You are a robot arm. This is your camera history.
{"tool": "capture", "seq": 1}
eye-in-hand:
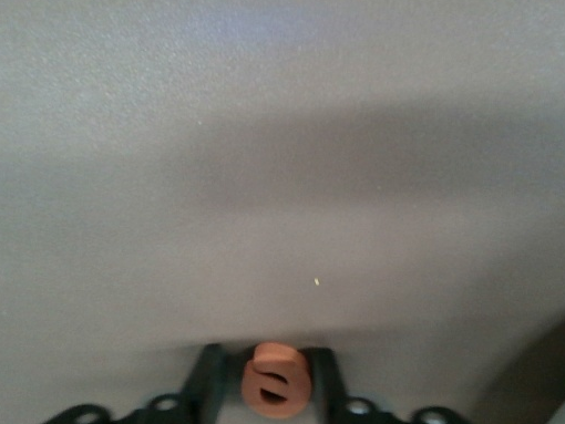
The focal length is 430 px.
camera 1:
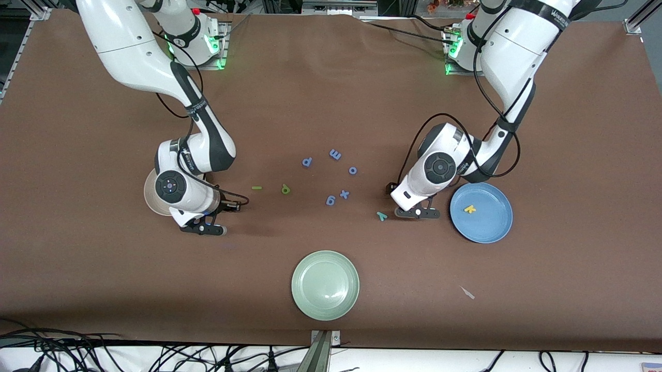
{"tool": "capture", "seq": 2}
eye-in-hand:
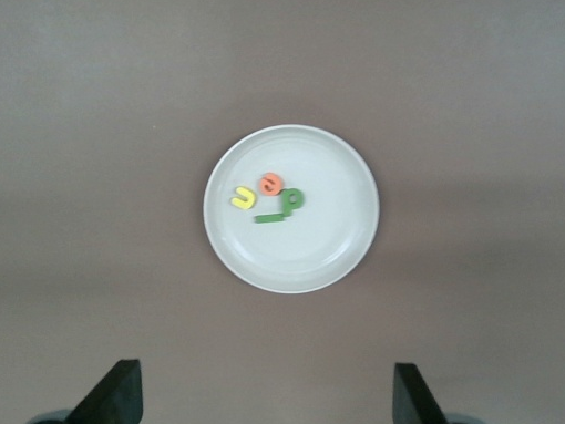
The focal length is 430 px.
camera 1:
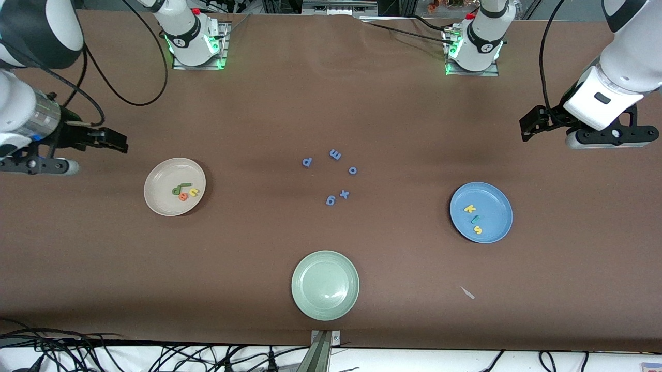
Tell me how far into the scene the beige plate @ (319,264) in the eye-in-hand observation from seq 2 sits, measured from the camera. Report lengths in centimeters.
about 52.0 cm
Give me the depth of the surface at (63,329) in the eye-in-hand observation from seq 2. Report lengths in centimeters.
about 56.0 cm
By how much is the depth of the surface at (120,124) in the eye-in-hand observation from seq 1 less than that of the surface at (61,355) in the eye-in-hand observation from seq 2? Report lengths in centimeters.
43.0 cm
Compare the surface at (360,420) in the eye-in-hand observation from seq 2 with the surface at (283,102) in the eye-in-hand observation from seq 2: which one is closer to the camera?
the surface at (283,102) in the eye-in-hand observation from seq 2
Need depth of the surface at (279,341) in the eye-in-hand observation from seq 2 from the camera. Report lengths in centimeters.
about 55.5 cm
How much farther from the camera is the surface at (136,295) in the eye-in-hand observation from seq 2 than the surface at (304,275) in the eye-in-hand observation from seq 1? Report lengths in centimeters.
39.8 cm
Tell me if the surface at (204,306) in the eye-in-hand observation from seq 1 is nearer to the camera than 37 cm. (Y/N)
Y
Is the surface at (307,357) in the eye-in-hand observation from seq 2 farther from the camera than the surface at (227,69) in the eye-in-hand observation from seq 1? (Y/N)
Y
